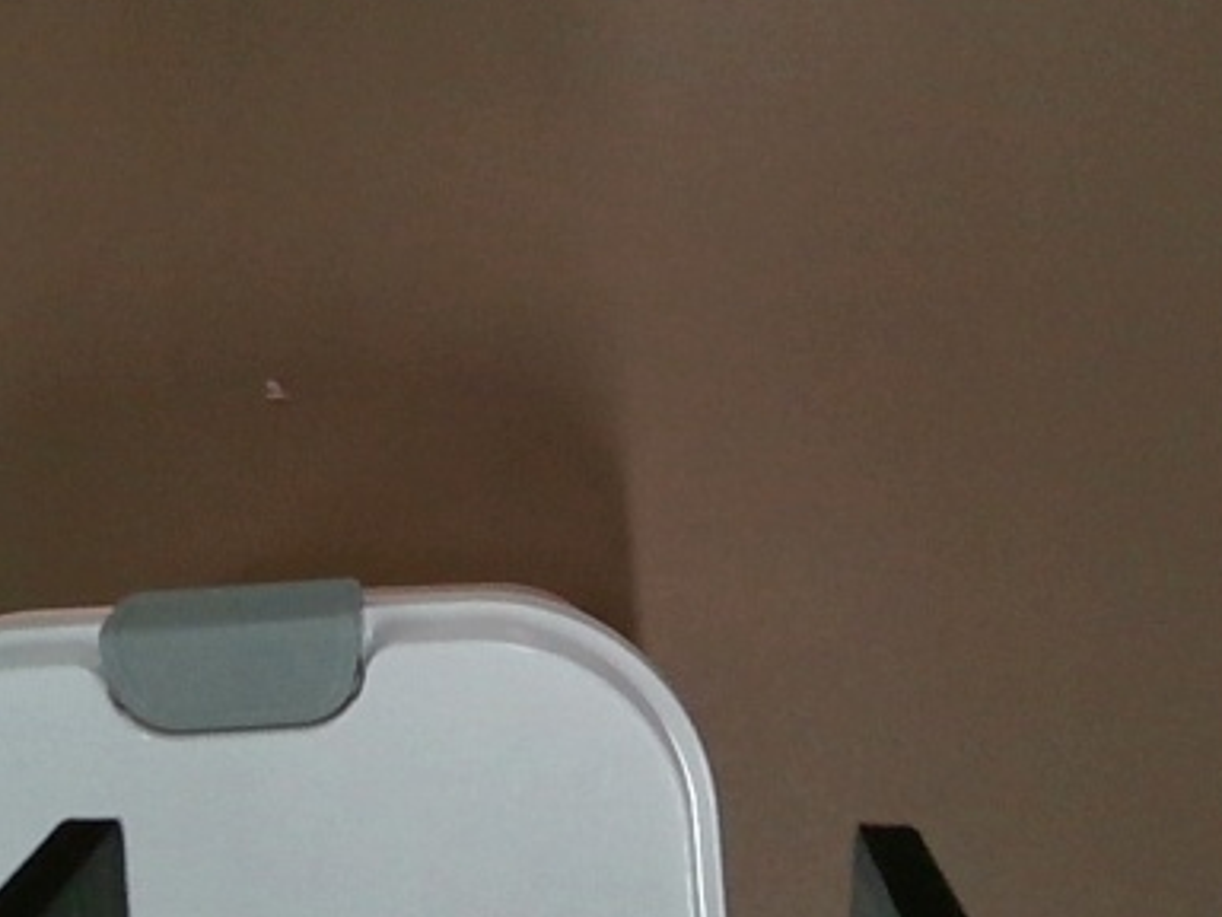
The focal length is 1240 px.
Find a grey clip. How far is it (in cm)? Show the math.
Position in the image: (233, 654)
Opposite edges: (99, 668), (363, 650)
Size in pixels = sqrt((363 - 99)**2 + (668 - 650)**2) = 265 px
Actual size ~ 6.5 cm
Distance = focal length * actual size / size in pixels = 1240 * 6.5 / 265 = 30.4 cm
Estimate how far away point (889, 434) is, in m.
0.452
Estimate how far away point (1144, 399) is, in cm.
44.8
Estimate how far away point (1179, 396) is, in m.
0.448
